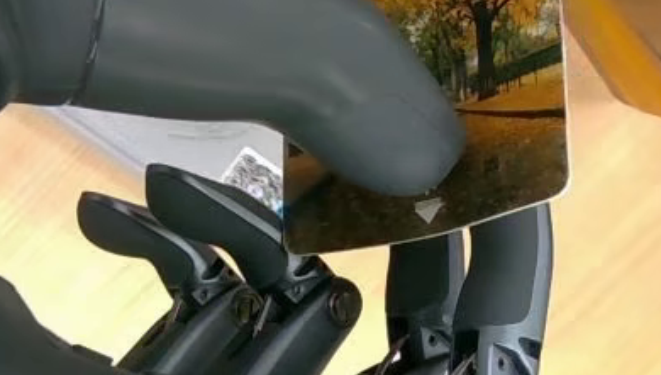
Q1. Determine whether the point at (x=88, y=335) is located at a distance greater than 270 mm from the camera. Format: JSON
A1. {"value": true}

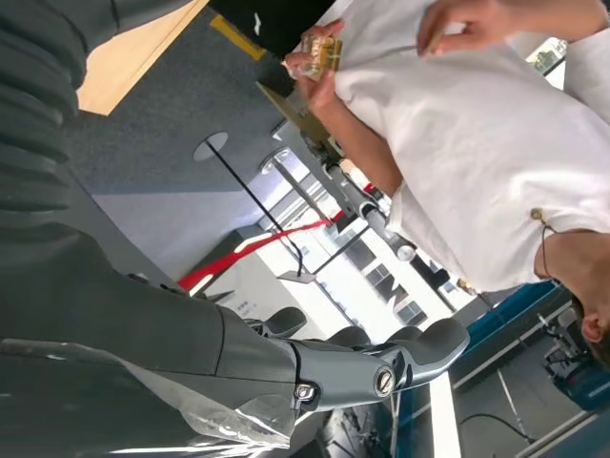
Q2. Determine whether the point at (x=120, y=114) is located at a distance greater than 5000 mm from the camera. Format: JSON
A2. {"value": false}

